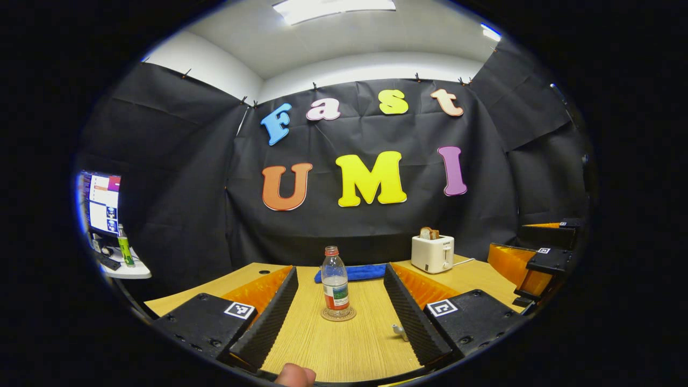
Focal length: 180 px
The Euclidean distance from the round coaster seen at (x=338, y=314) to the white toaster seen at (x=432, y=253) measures 0.42m.
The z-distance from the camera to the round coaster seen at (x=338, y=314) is 0.31m.
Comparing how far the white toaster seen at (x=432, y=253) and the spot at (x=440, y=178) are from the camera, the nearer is the white toaster seen at (x=432, y=253).
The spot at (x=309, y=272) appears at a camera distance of 0.66m.
